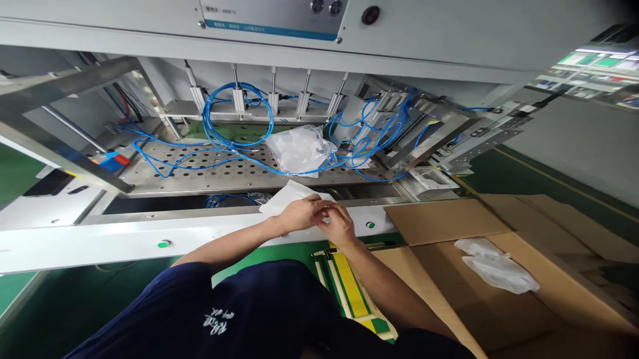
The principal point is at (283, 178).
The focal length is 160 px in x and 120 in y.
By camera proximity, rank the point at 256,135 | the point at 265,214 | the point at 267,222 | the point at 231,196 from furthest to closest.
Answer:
the point at 231,196
the point at 256,135
the point at 265,214
the point at 267,222

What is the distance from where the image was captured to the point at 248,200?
0.950 metres

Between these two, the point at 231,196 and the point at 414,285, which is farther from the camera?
the point at 231,196

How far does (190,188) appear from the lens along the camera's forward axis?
1.889ft

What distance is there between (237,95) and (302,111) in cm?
28.8

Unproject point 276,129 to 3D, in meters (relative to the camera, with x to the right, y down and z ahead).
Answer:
(-0.048, -0.429, 1.043)

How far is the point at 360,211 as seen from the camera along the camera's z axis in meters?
0.617

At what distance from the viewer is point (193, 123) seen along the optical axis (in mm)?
808

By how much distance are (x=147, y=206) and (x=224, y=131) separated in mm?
722

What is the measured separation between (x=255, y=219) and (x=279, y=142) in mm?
448

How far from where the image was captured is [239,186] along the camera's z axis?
23.21 inches

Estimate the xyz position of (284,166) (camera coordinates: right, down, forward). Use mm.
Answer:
(2, -68, 648)

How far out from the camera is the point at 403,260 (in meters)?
0.521

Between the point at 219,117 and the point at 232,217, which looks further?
the point at 219,117

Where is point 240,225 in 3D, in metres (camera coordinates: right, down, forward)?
(-0.139, 0.203, 0.510)

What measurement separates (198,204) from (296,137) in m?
0.760

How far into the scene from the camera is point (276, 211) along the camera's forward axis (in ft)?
1.475

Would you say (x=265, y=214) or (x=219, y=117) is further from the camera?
(x=219, y=117)

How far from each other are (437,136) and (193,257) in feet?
2.562

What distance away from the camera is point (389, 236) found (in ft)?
4.207

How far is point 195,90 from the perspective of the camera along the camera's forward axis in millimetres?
601

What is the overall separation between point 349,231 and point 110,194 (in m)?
0.797

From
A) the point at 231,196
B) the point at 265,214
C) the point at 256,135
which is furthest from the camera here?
the point at 231,196
